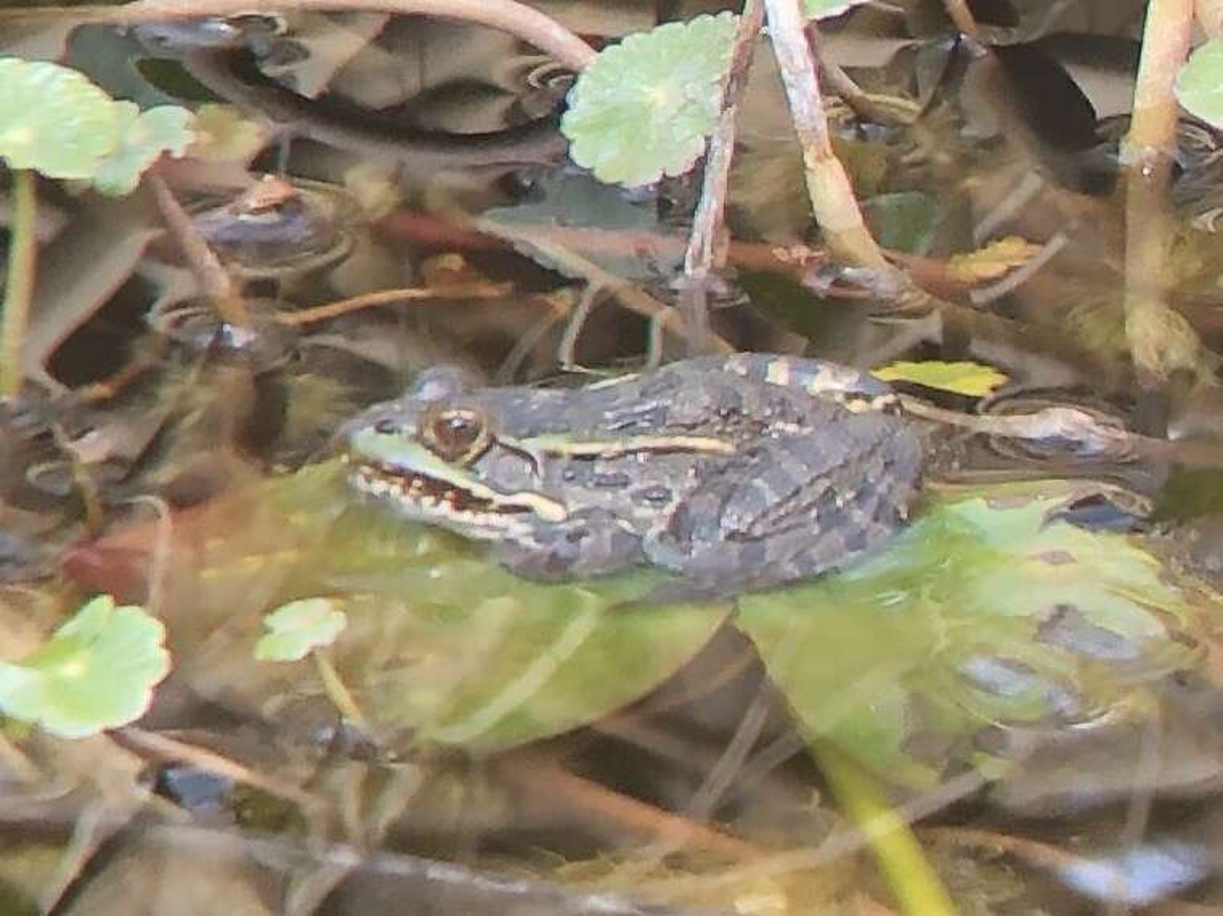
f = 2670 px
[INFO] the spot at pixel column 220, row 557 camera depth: 323 mm
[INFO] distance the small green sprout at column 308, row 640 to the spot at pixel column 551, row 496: 44 mm
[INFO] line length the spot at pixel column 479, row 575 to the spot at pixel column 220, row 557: 32 mm
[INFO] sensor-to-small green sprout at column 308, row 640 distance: 304 mm
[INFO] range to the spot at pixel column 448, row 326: 364 mm
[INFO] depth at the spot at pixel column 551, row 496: 335 mm
